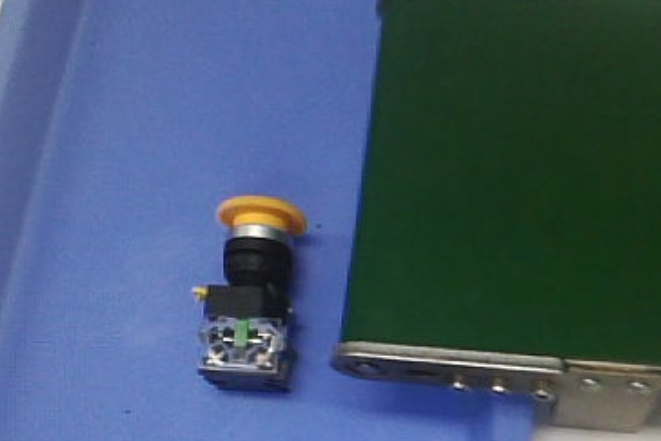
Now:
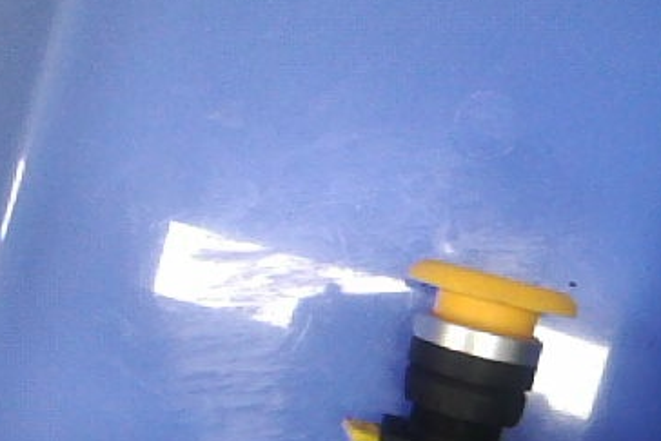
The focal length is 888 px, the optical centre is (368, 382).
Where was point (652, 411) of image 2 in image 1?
hidden
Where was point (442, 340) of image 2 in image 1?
[236, 235]
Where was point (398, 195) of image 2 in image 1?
[223, 199]
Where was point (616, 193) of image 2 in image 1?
[336, 172]
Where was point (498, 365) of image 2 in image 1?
[263, 238]
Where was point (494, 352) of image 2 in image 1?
[260, 233]
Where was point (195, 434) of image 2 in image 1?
[126, 341]
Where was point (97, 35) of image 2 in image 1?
[63, 162]
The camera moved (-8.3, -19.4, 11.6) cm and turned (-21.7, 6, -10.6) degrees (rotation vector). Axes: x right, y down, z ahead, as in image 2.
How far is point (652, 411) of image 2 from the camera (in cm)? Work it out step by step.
Match in image 1: hidden, so can't triangulate
Depth ≈ 22.1 cm
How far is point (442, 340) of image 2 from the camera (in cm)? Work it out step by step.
Match in image 1: (236, 235)
Lens distortion: small
Corrected for the turn = (236, 235) rotated by (21.7, -6, 10.6) degrees = (179, -198)
Disparity in y = -198 - 340 = -538 px
Pixels from centre = -198 - 382 = -580 px
Depth = (focal length * move down - pixels from centre * move ahead) / disparity = (888 * (-19.4) - (-580) * 11.6) / (-538) = (-17227.2 - (-6728)) / (-538) = -10499.2 / (-538) = 19.5 cm
